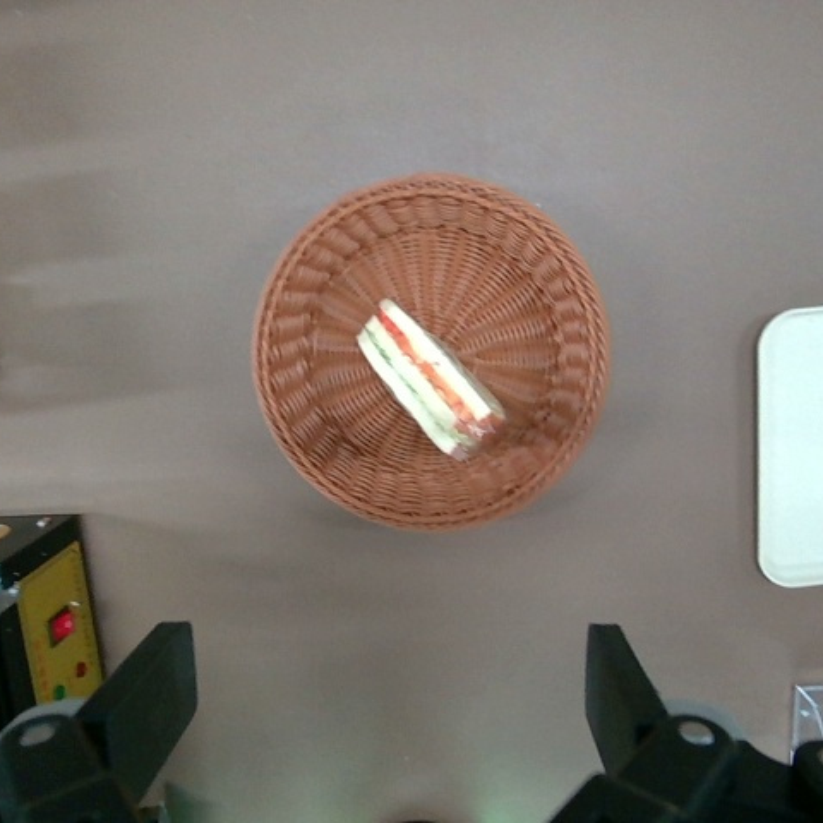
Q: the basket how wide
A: 0.289m
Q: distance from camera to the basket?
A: 0.568m
